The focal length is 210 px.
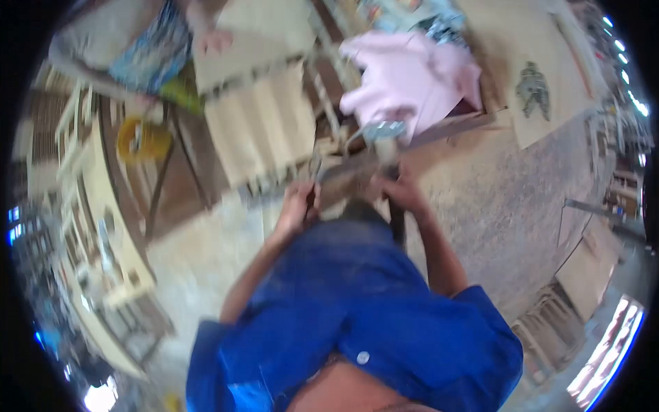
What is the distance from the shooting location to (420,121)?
0.454 meters

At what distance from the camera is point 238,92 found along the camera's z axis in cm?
58.1

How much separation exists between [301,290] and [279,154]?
18.57 inches

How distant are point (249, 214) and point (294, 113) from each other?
0.893 metres

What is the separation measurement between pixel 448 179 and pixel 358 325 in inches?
58.55

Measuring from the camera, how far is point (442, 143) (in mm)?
1329

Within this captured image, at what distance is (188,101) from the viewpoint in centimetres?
83.4

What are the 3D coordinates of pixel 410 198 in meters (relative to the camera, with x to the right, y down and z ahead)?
(0.155, -0.013, 0.386)

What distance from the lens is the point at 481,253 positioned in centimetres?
151.9

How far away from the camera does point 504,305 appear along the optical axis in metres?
1.905

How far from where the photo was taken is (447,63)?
0.410 m

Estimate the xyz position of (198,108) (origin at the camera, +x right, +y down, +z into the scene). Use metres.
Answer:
(-0.774, -0.563, 0.974)

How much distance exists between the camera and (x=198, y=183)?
123.8 cm

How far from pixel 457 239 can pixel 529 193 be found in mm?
1067

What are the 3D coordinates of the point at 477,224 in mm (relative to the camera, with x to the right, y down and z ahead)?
(1221, 162, 1455)

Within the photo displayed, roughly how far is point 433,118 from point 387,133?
0.729ft

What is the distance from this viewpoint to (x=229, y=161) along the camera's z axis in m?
0.623
